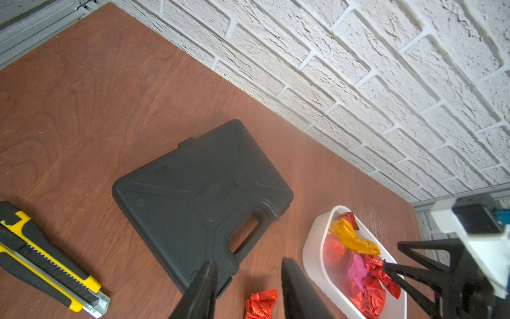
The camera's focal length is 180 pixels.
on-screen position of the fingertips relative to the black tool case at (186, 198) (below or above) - below
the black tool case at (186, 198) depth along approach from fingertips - 13.9cm
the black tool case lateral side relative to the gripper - left
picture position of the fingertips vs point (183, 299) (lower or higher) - higher
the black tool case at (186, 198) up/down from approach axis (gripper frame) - 6.3cm down
